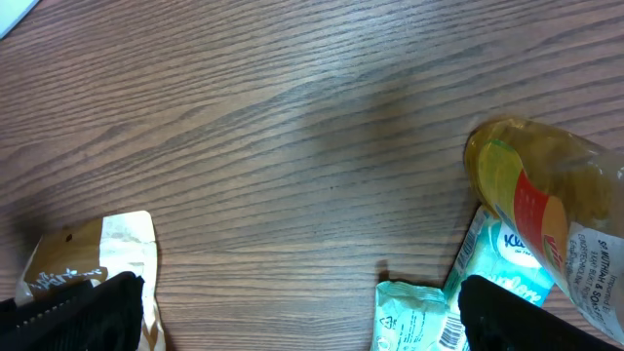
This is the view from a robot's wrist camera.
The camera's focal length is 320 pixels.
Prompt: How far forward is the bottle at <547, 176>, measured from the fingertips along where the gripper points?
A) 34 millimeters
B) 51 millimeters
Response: A

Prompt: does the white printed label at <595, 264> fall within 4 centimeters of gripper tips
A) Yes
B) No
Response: B

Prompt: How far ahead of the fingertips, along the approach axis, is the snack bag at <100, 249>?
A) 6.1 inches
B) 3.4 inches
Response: A

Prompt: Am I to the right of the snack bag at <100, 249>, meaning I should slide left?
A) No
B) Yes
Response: B

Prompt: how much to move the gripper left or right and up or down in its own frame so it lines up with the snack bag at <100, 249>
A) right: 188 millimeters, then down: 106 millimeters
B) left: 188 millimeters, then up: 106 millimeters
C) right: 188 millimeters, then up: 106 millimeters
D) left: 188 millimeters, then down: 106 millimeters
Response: D

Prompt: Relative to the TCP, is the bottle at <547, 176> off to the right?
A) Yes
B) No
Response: A

